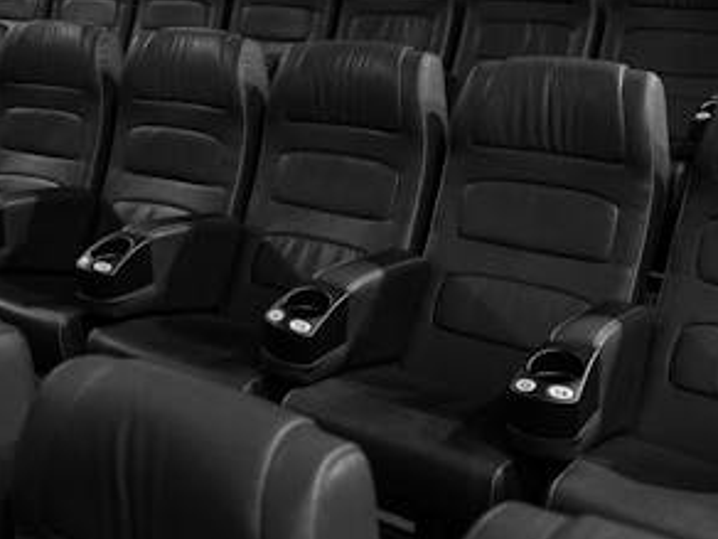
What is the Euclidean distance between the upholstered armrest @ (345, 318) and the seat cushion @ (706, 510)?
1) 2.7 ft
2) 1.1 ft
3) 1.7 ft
1
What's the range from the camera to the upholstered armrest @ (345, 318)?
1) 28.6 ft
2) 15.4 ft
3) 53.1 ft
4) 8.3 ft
4
